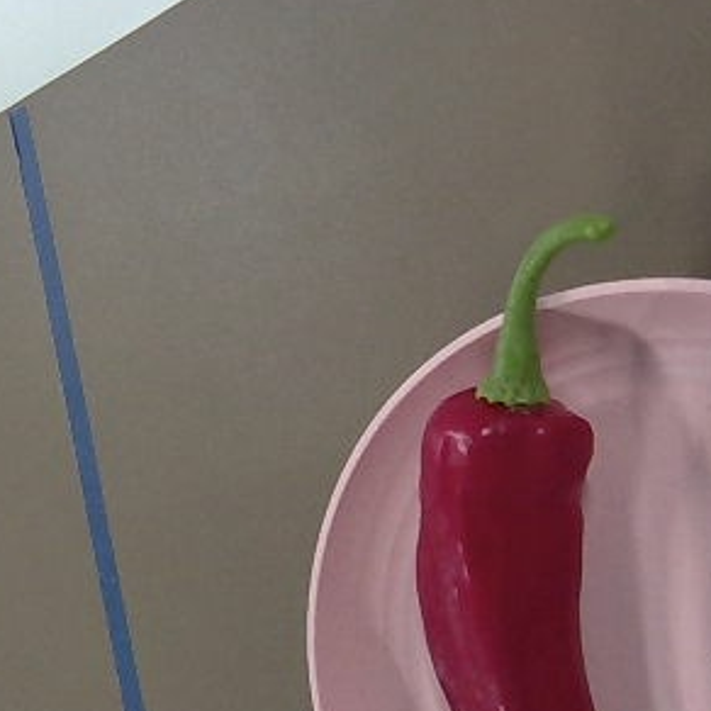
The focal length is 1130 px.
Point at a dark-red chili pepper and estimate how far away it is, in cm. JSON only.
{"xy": [507, 454], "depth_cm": 27.5}
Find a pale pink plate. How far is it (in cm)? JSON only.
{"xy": [644, 356], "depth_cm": 28.7}
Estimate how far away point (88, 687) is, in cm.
42.7
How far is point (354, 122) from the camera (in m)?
0.352
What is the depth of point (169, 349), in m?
0.400
